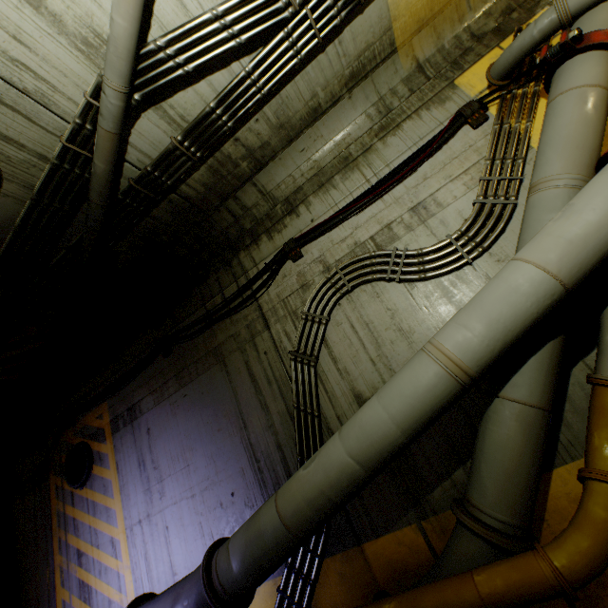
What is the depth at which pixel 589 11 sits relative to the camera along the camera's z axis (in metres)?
3.00

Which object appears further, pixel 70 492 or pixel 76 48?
pixel 70 492

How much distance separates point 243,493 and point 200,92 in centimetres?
531

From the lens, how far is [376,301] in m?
4.05

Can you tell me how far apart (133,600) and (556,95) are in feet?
23.2

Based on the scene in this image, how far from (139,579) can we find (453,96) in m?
8.60

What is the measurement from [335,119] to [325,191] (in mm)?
1108

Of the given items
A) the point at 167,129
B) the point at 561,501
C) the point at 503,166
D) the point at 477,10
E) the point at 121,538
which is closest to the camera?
the point at 561,501

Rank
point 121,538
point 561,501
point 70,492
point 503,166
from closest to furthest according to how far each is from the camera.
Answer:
point 561,501 < point 503,166 < point 121,538 < point 70,492

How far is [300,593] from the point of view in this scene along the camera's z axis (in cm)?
359

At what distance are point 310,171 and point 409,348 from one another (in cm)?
327

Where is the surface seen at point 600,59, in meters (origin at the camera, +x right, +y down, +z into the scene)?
(2.79, -2.30, 2.86)

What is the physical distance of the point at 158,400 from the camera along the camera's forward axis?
17.9ft

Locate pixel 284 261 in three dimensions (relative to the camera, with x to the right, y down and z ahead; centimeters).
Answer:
(-31, -67, 484)

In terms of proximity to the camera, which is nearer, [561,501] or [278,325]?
[561,501]

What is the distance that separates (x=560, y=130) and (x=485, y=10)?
2732mm

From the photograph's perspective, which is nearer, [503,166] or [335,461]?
[335,461]

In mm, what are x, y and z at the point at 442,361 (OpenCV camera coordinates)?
(1110, 462, 2441)

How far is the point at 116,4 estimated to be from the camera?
2689 millimetres

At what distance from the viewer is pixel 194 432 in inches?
194

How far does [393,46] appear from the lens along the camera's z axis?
4.23m

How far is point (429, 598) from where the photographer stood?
2270mm

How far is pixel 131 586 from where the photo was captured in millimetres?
4801
